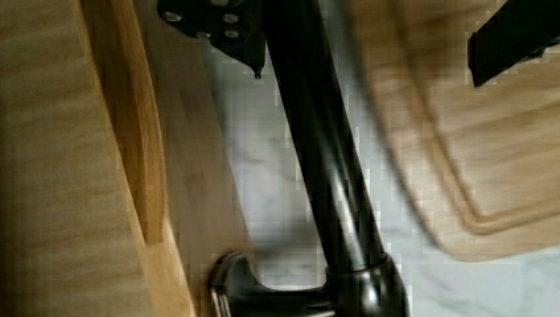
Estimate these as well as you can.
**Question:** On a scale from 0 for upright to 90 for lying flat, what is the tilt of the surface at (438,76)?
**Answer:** Approximately 90°

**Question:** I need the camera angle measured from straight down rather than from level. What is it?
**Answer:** Approximately 7°

